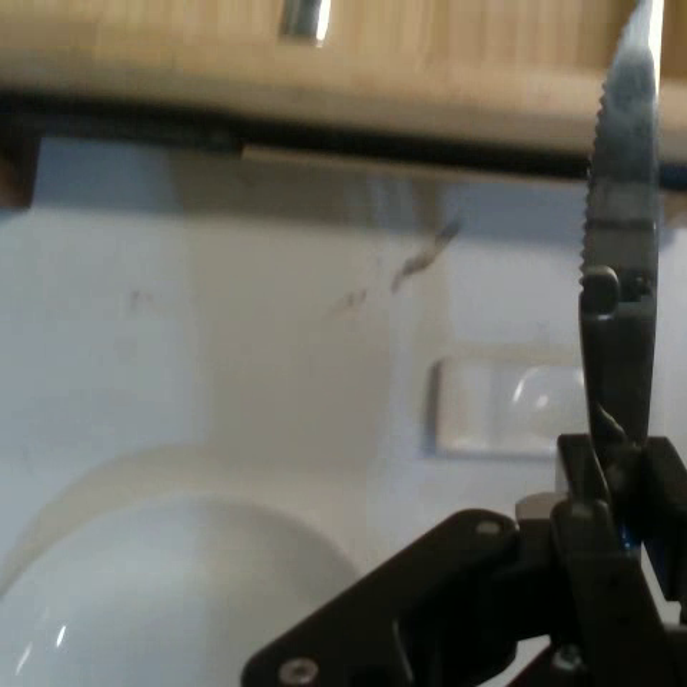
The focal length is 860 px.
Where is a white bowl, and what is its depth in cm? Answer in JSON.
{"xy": [166, 590], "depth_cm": 37.6}
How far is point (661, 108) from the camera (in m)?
0.305
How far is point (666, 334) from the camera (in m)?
0.412
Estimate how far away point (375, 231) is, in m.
0.407
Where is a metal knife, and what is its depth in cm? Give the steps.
Position in the image: (624, 201)
Edge pixels: (584, 230), (656, 234)
Size in the image = sqrt((656 - 584)^2 + (234 - 230)^2) = 72 px
True size: about 1.4 cm
Distance = focal length * true size / size in the image = 860 * 1.4 / 72 = 16.7 cm
